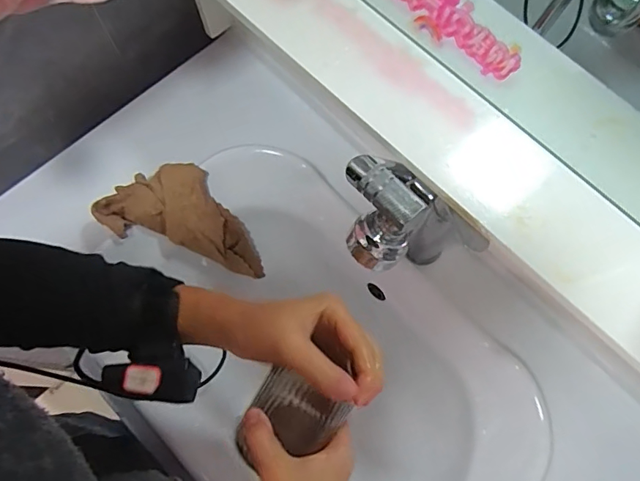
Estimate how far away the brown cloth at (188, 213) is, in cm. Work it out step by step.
Edges: (91, 208), (261, 259)
True span ~ 24.4 cm
Span in the image = sqrt((261 - 91)**2 + (259 - 208)**2) = 177 px
Focal length ~ 470 px
Depth = focal length * true span / span in the image = 470 * 24.4 / 177 = 64.8 cm
